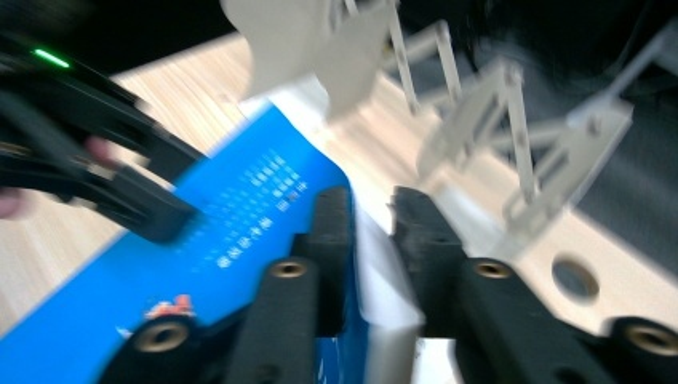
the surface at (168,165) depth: 19.4 cm
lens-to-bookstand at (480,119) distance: 34.0 cm
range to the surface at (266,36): 39.8 cm
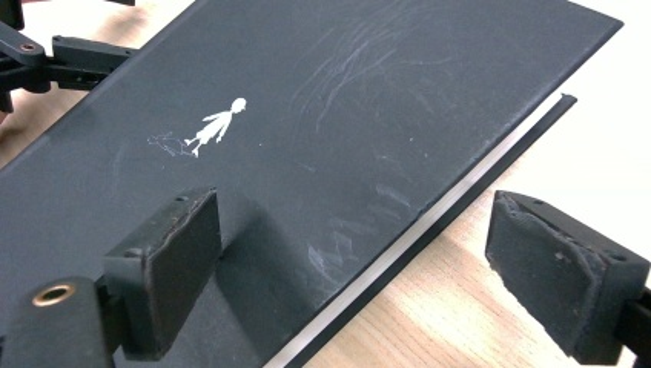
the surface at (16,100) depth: 23.4 cm
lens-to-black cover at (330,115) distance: 10.0 cm
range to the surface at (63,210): 11.6 cm
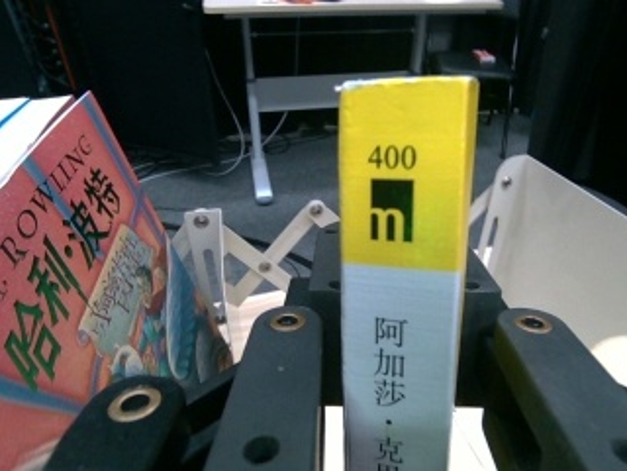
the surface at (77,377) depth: 15.1 cm
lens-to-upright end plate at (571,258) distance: 28.5 cm
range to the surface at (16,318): 13.1 cm
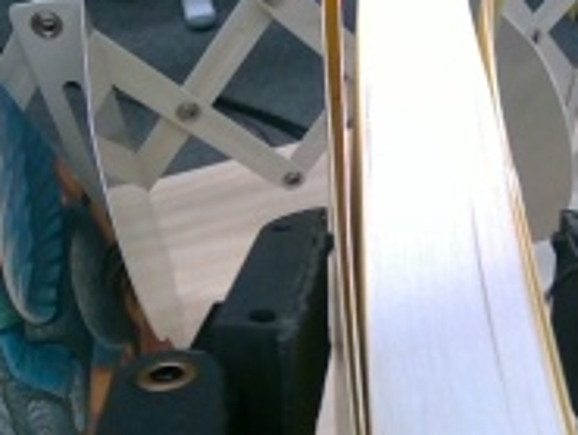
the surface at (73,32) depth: 24.2 cm
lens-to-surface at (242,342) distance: 7.5 cm
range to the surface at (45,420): 19.3 cm
